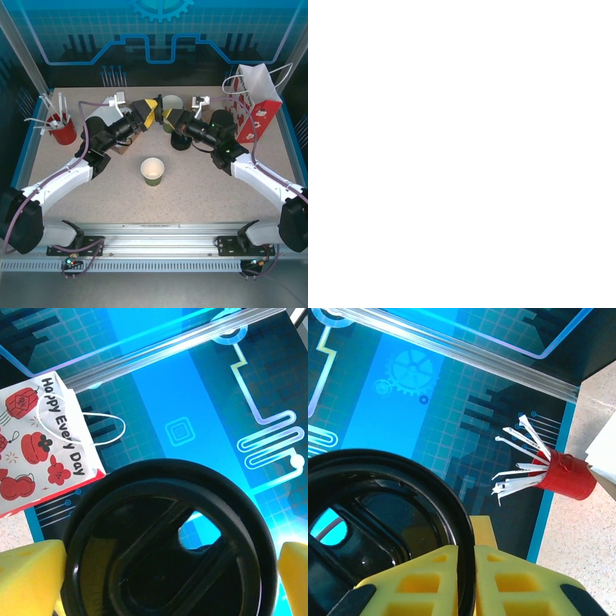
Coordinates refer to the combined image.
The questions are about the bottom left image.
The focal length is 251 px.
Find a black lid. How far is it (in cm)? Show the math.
Position in the image: (168, 545)
Edges: (63, 537), (271, 537)
Span in pixels = 271 - 63 = 208 px
Physical span ~ 8.0 cm
Distance from the camera = focal length * physical span / span in pixels = 251 * 8.0 / 208 = 9.7 cm
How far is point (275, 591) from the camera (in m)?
0.091
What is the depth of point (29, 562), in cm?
7.2
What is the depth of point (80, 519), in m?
0.098
